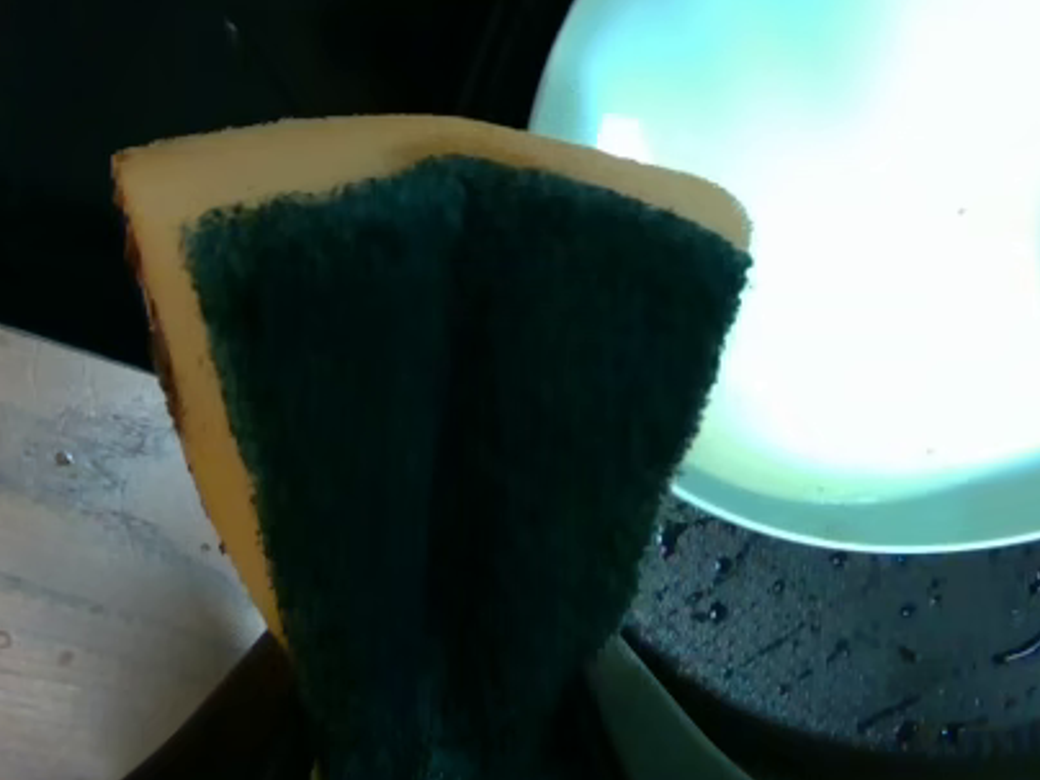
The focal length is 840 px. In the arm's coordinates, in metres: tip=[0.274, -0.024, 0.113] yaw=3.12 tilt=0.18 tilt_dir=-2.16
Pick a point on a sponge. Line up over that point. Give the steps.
Sponge: pixel (446, 531)
Where the gripper would land: (389, 315)
Offset right in the image ≈ -0.001 m
Offset up in the image ≈ 0.027 m (measured in the arm's xy plane; from this camera angle, the point appears below the landing spot)
Image right, in the arm's axes = (cos(yaw), sin(yaw)) = (cos(3.12), sin(3.12)) = (-1.000, 0.022)
Image up, in the arm's axes = (-sin(yaw), cos(yaw)) = (-0.022, -1.000)
Move = offset right × image right + offset up × image up = -0.001 × (-1.000, 0.022) + 0.027 × (-0.022, -1.000) = (0.000, -0.027) m
New position = tip + move = (0.274, -0.024) + (0.000, -0.027) = (0.274, -0.051) m
Distance to move = √(0.000² + (-0.027)²) = 0.027 m
Lined up to begin with (within 0.02 m)? 0.027 ≥ 0.02, so no
